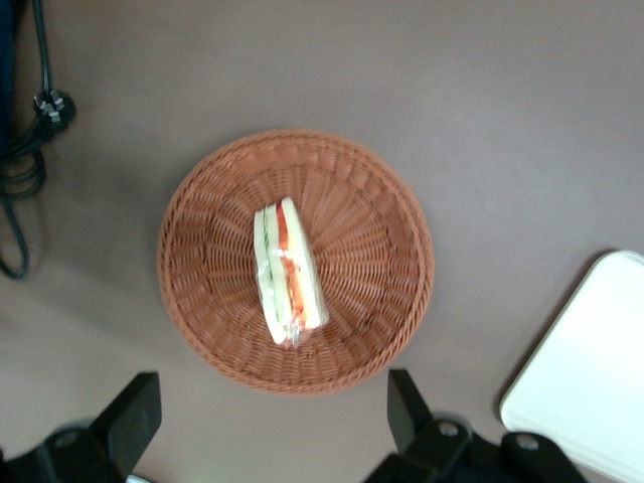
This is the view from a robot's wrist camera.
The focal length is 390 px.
basket position in the image ... column 201, row 302
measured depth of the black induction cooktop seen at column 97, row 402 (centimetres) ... not in view
pixel of the tray ... column 594, row 382
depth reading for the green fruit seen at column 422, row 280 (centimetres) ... no green fruit visible
point column 506, row 156 camera range (centimetres) ... 43.8
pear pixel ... not in frame
distance from camera to the sandwich (centimetres) ... 38.0
